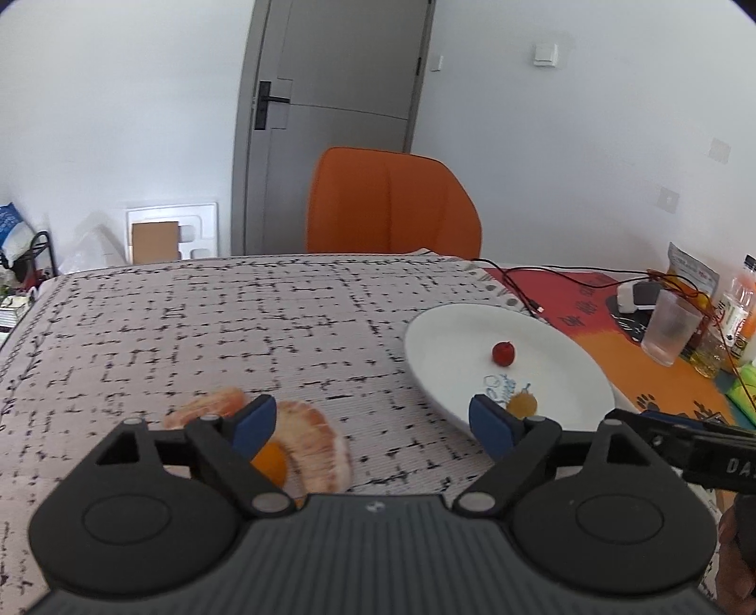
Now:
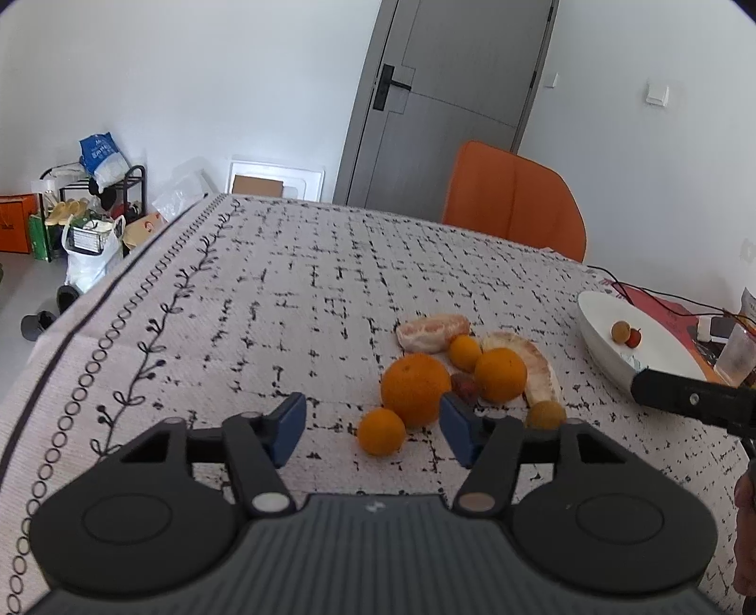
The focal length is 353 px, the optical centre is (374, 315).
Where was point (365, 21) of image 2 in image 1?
[237, 40]
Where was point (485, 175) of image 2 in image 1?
[350, 182]
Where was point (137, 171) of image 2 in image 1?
[42, 238]
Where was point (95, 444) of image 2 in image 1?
out of view
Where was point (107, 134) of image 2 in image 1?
[10, 204]
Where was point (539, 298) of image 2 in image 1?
[376, 327]
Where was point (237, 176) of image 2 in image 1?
[135, 224]
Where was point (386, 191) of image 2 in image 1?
[282, 210]
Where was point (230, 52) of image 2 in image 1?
[109, 100]
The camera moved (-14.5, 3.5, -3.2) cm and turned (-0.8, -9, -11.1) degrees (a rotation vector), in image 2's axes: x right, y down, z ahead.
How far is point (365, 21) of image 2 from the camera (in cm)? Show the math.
In image 1: (237, 40)
Lens distortion: too large to triangulate
Estimated depth ≈ 118.7 cm
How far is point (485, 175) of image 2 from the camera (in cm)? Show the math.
In image 1: (350, 182)
Lens distortion: too large to triangulate
Estimated depth ≈ 75.9 cm
